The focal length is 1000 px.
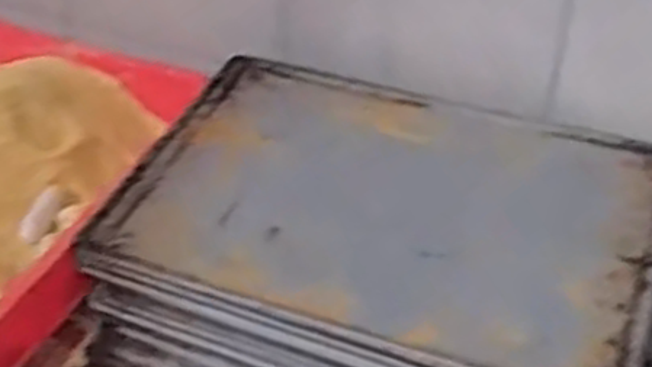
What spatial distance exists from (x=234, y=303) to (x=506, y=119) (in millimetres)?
340

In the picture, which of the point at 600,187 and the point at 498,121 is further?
the point at 498,121

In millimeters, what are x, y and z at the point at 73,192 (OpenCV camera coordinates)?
(-289, 10, 1137)

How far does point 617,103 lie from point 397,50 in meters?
0.223

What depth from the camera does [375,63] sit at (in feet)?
3.405

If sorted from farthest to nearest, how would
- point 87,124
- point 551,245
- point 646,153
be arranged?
point 87,124
point 646,153
point 551,245

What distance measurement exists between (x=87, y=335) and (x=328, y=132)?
31.1 cm

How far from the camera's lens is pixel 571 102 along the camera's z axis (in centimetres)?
97.3

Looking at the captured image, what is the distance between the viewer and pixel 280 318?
829 mm

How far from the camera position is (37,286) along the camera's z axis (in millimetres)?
904

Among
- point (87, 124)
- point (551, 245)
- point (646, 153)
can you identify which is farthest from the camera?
point (87, 124)

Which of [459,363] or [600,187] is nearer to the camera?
[459,363]

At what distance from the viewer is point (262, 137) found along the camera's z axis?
100.8 centimetres

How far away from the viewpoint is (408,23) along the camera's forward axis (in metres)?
1.013

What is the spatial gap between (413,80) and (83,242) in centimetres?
37.6

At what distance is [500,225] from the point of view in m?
0.896

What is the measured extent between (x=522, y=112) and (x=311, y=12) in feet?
0.842

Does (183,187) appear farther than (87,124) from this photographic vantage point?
No

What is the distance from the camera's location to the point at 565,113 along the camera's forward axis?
98.2 centimetres

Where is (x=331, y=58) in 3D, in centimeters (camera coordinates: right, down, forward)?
(0.6, -13.1, 105.5)

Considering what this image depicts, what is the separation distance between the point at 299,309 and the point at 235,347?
9.0cm

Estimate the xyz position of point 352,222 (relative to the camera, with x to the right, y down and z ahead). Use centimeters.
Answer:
(2.3, 3.5, 91.2)

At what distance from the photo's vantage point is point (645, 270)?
83.2 cm
